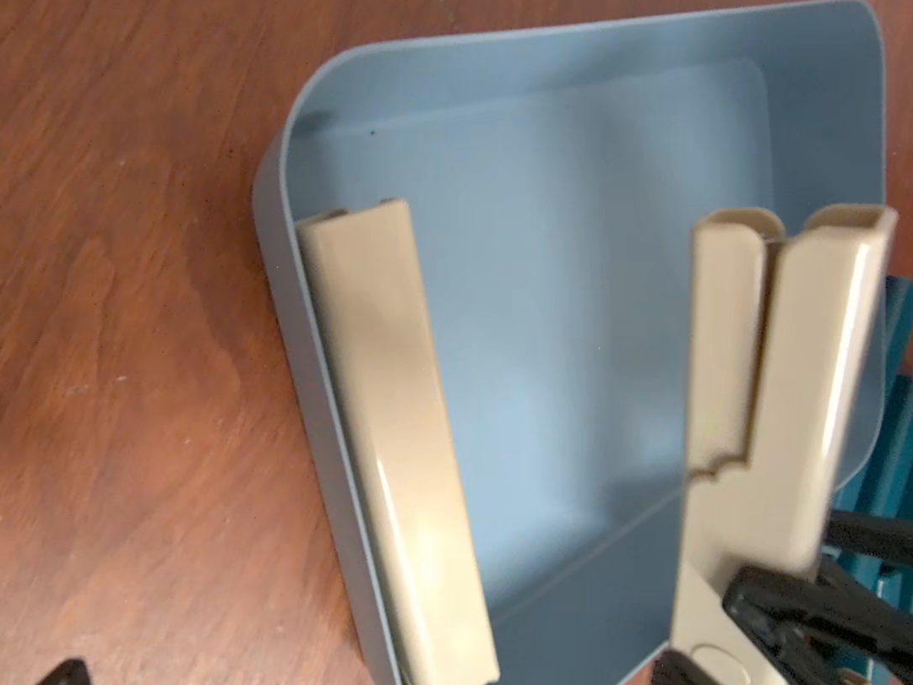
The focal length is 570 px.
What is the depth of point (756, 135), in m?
0.262
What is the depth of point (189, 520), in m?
0.153
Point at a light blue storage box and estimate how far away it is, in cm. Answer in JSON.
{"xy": [556, 144], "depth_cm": 20.0}
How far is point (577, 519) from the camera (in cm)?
22.5
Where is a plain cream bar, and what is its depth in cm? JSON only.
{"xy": [359, 253], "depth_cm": 12.6}
